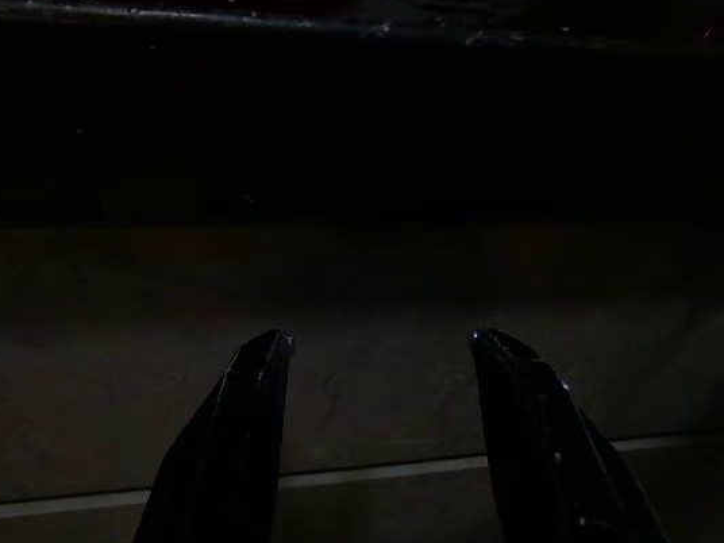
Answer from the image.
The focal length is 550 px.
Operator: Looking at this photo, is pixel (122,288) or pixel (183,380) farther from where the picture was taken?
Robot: pixel (183,380)
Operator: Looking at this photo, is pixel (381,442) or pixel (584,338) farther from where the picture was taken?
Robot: pixel (381,442)
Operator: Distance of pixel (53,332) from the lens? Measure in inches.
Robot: roughly 6.0 inches
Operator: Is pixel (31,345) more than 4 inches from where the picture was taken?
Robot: yes
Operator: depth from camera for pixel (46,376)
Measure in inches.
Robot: roughly 6.5 inches
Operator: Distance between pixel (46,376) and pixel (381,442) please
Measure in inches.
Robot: roughly 5.2 inches
